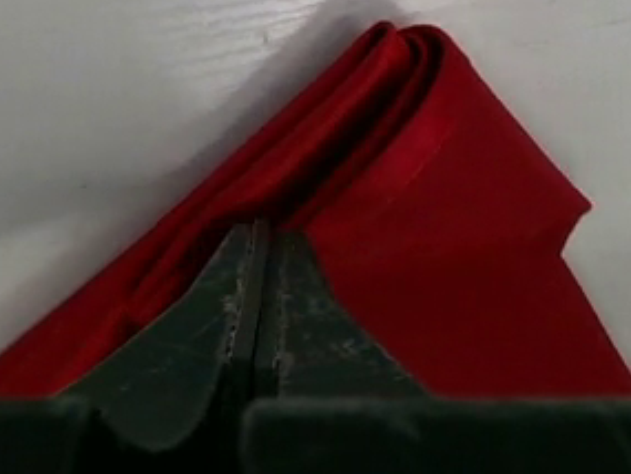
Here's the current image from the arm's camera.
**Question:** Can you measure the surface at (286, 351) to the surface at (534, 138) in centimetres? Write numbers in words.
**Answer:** twelve centimetres

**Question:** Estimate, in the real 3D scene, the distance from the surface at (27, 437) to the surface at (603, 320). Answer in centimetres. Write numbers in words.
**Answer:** twenty-two centimetres

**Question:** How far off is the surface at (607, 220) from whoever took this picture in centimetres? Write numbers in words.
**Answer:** twenty-two centimetres

